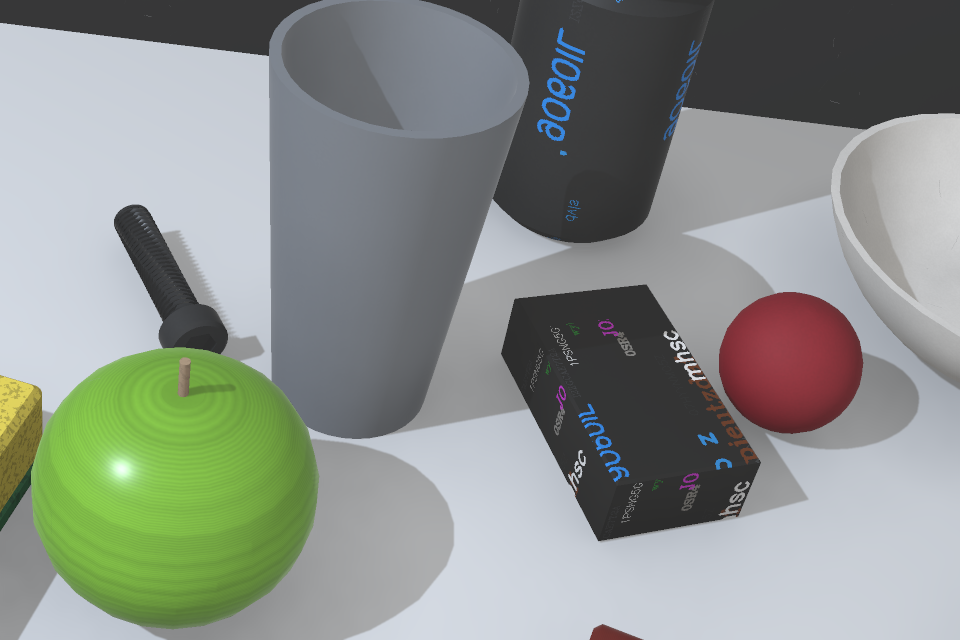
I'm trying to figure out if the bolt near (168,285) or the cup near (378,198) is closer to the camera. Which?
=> Should be the cup.
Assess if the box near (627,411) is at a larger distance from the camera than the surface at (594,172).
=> No
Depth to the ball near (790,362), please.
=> Depth: 441 mm.
